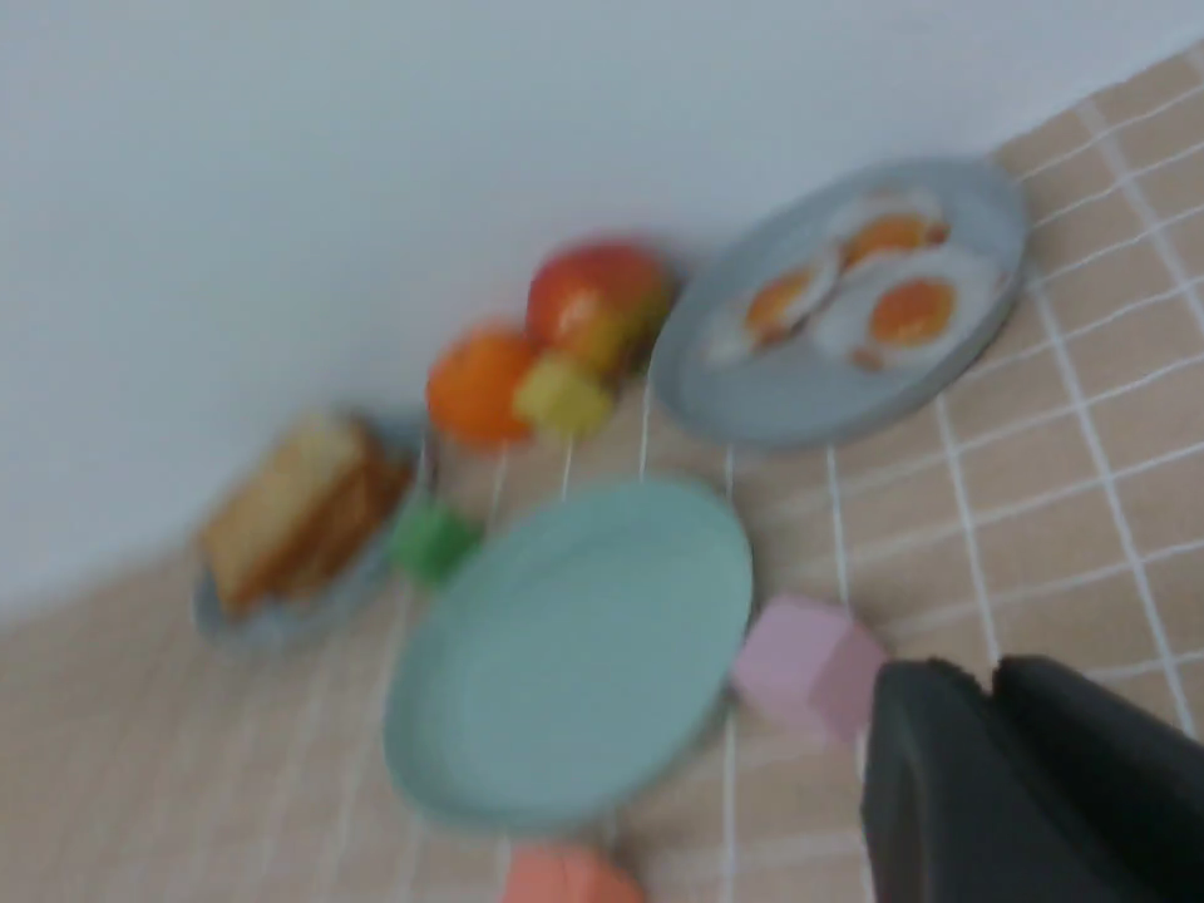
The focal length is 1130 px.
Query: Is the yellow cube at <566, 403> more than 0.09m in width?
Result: no
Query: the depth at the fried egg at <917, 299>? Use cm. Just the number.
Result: 49.8
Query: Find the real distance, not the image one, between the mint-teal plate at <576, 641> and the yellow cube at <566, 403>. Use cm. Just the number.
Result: 14.8
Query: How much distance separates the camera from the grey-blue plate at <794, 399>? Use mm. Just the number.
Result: 525
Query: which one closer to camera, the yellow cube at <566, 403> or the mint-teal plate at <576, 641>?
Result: mint-teal plate
